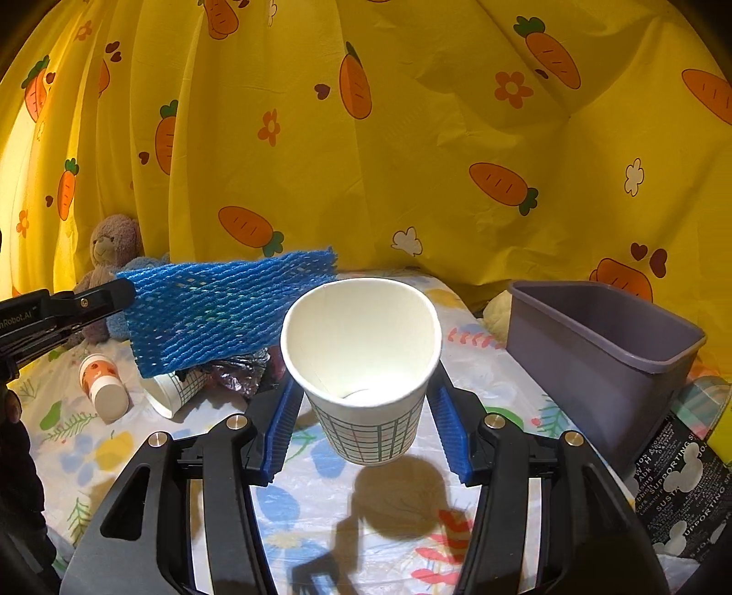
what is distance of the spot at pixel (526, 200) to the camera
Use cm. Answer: 50.9
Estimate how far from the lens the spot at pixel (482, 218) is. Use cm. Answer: 54.6
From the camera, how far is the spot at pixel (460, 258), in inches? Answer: 21.9
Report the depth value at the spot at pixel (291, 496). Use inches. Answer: 6.6
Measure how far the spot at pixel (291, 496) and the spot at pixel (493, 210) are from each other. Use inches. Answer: 23.5
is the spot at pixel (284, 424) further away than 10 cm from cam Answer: nope
